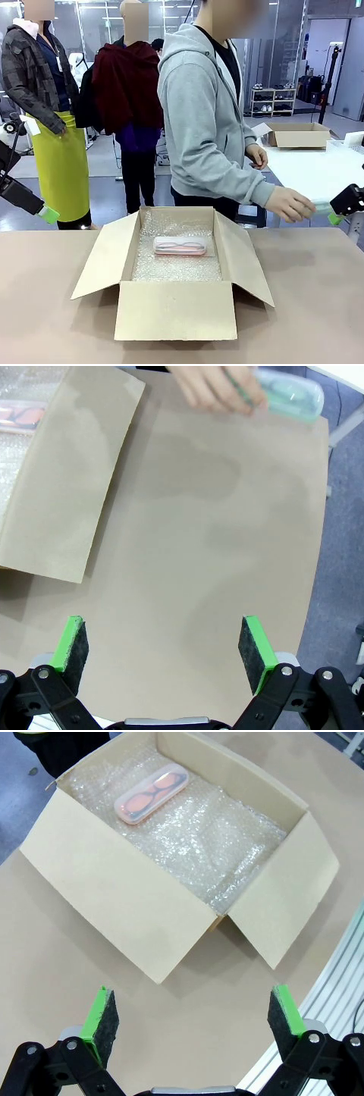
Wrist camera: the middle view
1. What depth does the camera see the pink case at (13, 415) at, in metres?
0.388
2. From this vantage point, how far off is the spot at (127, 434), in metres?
0.415
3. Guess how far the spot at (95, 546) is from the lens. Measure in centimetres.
39.7
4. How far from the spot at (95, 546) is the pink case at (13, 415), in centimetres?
29.3
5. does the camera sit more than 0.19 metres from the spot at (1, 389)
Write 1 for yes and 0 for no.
1
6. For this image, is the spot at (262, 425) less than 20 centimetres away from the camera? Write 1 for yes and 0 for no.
0
